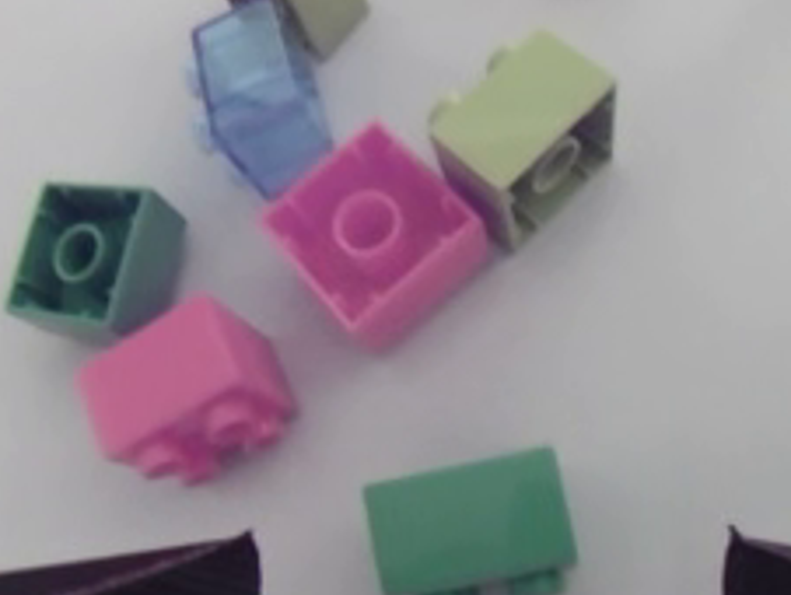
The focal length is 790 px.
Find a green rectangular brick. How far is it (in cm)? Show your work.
Location: (467, 537)
Endpoints: (372, 556), (568, 517)
Apparent size = √((568 - 372)² + (556 - 517)²) = 200 px
True size ≈ 3.1 cm
Depth = focal length × true size / apparent size = 790 × 3.1 / 200 = 12.2 cm
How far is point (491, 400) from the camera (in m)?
0.158
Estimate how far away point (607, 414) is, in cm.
15.4
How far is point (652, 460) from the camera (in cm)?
15.1
